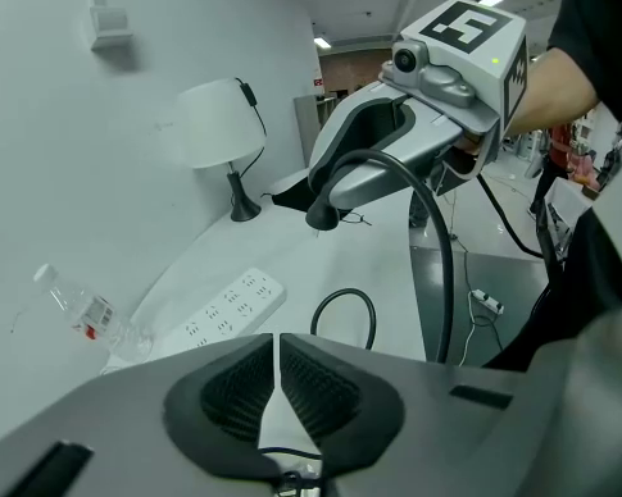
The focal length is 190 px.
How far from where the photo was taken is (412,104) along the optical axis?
0.120 metres

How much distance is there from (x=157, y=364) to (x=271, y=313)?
255 millimetres

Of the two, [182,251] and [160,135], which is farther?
[182,251]

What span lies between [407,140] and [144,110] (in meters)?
0.508

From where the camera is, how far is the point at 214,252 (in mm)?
436

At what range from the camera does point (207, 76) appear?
0.403 metres

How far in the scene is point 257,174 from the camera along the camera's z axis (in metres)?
0.734

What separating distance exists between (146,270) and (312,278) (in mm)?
378

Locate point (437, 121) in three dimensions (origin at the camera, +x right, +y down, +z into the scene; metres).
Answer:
(0.090, -0.084, 0.109)

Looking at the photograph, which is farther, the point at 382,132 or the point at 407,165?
the point at 382,132

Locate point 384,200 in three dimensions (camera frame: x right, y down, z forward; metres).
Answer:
(0.205, -0.131, 0.526)

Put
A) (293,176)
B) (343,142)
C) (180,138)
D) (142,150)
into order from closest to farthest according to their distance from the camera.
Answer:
(343,142) < (142,150) < (180,138) < (293,176)

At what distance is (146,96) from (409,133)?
1.707 ft

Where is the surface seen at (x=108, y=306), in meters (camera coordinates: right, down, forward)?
(-0.291, 0.091, 0.184)

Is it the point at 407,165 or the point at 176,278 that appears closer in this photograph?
the point at 407,165

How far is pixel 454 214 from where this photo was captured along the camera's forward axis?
81.57 inches

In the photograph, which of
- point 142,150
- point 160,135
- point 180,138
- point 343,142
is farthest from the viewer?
point 180,138

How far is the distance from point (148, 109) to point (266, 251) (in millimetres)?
435

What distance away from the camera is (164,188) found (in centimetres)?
36.9

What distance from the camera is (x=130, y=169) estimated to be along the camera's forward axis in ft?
0.909

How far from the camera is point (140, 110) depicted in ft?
0.860

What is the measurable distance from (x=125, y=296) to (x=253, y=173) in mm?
608

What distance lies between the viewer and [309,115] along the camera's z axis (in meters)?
1.042
